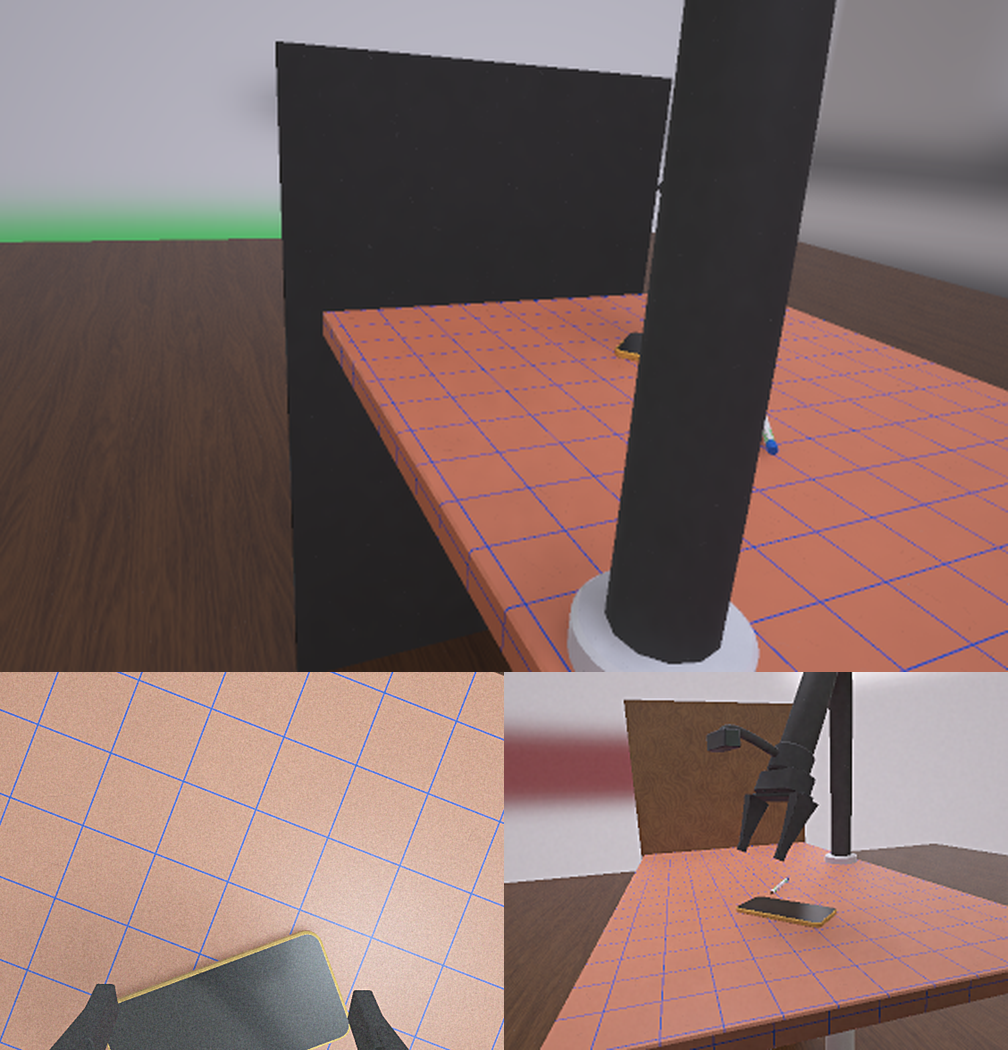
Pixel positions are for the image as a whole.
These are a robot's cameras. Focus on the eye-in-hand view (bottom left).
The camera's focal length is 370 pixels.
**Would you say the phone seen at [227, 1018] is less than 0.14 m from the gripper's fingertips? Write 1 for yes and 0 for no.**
1

